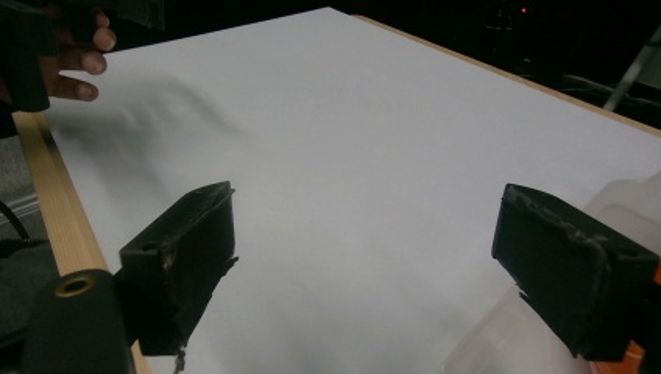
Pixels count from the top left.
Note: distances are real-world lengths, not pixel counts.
Q: Measure the straight-line distance from pixel (381, 215) to pixel (55, 66).
A: 29.1 centimetres
Q: Distance between pixel (423, 134) and pixel (326, 91) please
A: 13.6 centimetres
Q: Please give distance of pixel (156, 74) from pixel (94, 217).
A: 25.1 centimetres
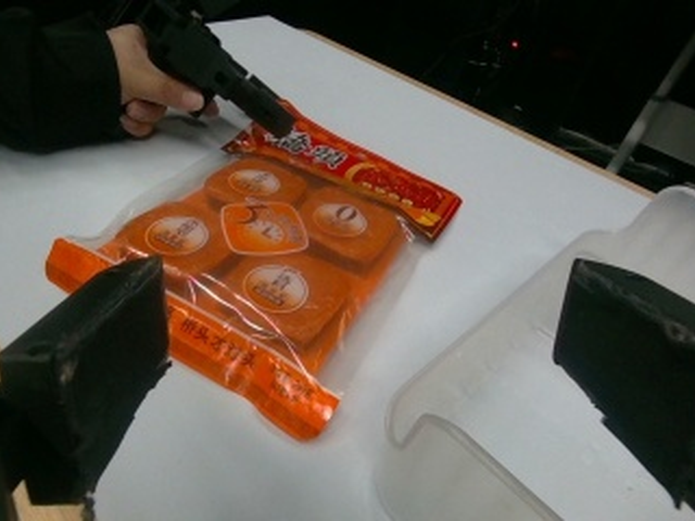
Q: Measure the straight-line distance from pixel (337, 307) to pixel (578, 467).
A: 14.1 centimetres
Q: Distance between pixel (92, 305) and pixel (520, 159) please
A: 47.6 centimetres
Q: Please give distance of pixel (261, 72) from pixel (520, 33).
A: 178.5 centimetres
